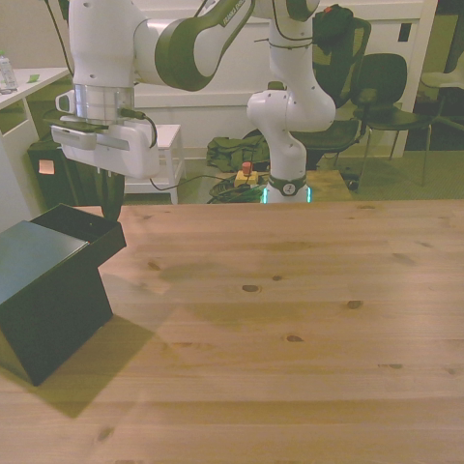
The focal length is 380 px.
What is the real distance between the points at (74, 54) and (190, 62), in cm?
15.9
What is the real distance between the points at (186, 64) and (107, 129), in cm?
14.9
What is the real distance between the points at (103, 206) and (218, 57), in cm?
30.0
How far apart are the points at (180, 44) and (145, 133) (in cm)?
12.9
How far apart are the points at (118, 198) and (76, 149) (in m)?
0.10
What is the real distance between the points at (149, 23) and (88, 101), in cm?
14.7
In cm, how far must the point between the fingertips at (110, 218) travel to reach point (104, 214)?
1.5
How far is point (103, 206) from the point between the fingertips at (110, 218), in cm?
2.7
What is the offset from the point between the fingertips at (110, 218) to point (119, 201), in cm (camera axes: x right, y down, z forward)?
1.9, -2.9, -1.4
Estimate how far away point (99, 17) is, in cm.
49.7
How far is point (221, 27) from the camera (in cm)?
57.2
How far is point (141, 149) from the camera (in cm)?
53.7
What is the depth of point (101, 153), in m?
0.59
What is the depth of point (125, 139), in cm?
55.3
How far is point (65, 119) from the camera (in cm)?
60.2
